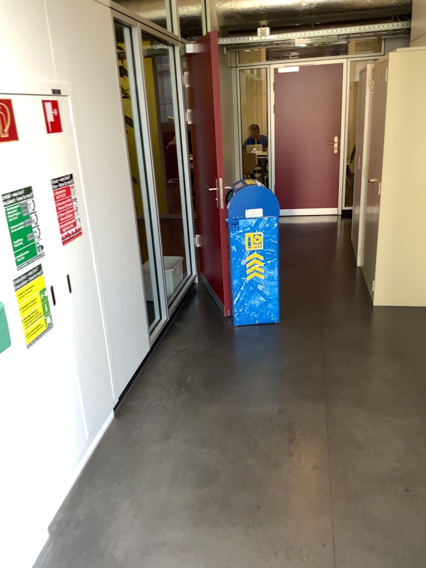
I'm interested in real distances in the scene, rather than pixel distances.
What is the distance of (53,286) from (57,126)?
66 cm

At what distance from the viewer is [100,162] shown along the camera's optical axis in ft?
8.03

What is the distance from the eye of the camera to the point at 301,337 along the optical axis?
3.42 meters

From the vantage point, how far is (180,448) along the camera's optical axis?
2.36 meters

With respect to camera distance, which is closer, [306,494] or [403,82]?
[306,494]

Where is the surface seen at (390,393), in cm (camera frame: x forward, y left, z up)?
(268, -102, -65)

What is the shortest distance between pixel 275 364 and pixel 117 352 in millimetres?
1038

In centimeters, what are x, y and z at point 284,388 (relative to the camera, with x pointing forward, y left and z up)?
(281, -43, -66)

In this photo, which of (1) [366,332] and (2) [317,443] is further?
(1) [366,332]

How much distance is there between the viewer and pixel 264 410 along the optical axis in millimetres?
2613

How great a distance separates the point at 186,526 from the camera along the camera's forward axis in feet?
6.25

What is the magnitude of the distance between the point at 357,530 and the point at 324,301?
2.32 meters

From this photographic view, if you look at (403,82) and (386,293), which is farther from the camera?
(386,293)

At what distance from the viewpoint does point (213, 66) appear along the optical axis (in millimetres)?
3305

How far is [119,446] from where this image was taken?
2.39 m

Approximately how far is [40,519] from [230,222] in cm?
226

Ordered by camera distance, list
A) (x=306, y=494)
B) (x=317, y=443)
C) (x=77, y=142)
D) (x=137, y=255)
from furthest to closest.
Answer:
(x=137, y=255)
(x=317, y=443)
(x=77, y=142)
(x=306, y=494)

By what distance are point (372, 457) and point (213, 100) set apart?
249cm

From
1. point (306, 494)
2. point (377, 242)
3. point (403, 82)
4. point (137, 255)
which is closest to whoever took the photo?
point (306, 494)

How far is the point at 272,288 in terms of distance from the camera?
3594 mm

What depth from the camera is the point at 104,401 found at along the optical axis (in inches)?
99.7

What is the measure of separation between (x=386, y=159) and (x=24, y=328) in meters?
2.87

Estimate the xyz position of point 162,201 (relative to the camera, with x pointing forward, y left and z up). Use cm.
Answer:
(425, 45, 69)
